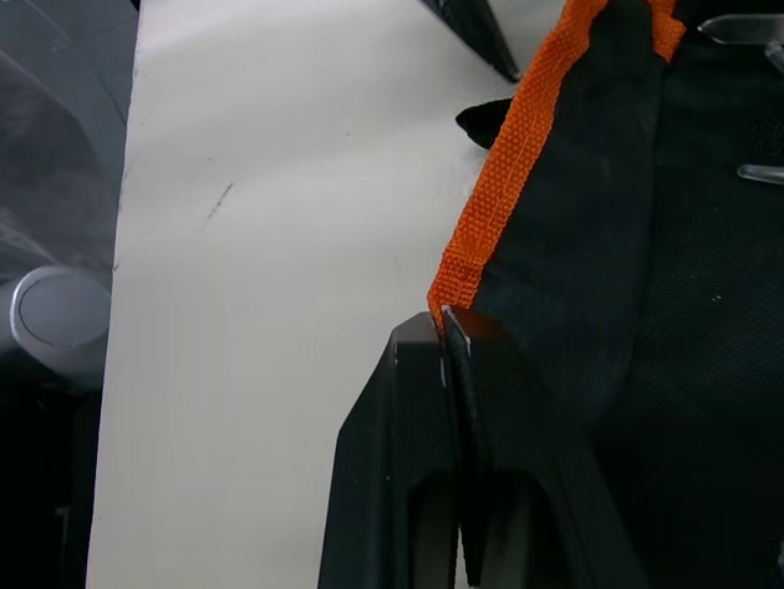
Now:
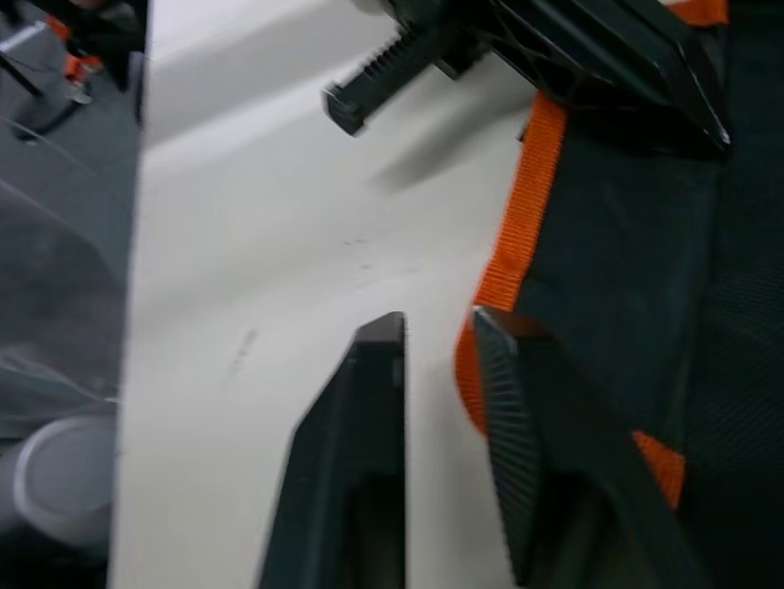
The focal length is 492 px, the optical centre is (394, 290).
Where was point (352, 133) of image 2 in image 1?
moved
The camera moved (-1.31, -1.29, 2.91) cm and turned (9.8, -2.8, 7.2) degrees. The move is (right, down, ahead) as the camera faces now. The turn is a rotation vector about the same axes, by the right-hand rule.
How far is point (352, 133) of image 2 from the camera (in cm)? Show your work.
Match in image 1: it moved, so can't triangulate
Estimated depth ≈ 13.8 cm
